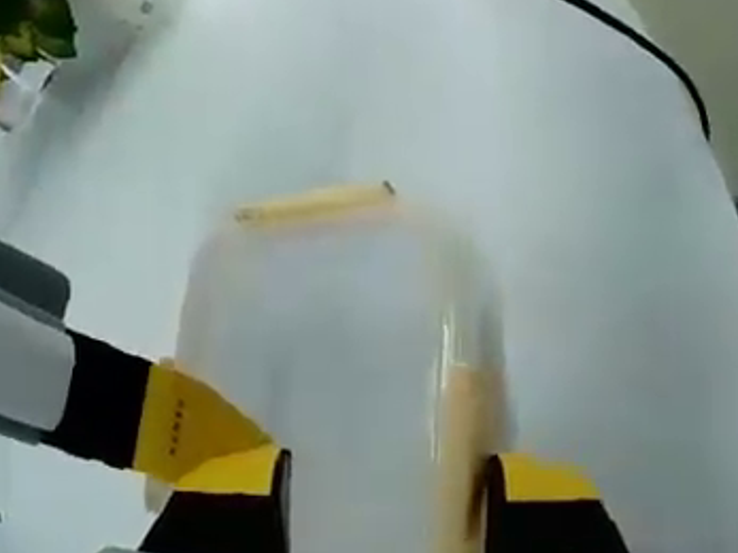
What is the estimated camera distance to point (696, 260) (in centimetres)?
16.2

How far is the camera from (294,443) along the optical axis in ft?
0.682

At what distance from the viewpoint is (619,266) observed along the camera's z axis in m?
0.176

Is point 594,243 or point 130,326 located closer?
point 594,243

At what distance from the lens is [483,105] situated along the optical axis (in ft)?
0.762

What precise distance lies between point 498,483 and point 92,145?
1.638 ft

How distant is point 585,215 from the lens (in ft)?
0.624

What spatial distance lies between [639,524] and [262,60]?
1.276ft

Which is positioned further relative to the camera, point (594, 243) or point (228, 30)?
point (228, 30)

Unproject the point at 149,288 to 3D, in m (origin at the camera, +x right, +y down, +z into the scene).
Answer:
(-0.152, 0.010, 0.287)

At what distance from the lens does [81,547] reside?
24.1 cm

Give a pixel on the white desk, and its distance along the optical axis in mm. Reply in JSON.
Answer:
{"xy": [417, 41], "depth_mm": 270}

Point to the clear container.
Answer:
(343, 424)

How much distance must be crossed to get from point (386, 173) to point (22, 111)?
2.586 feet

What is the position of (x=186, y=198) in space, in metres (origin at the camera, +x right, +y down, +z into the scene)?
(-0.132, -0.054, 0.303)

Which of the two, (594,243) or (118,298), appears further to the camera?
(118,298)

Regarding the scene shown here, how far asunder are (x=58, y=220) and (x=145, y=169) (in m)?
0.150

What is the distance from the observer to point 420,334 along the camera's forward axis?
203 mm

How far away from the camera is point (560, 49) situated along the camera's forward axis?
225 mm
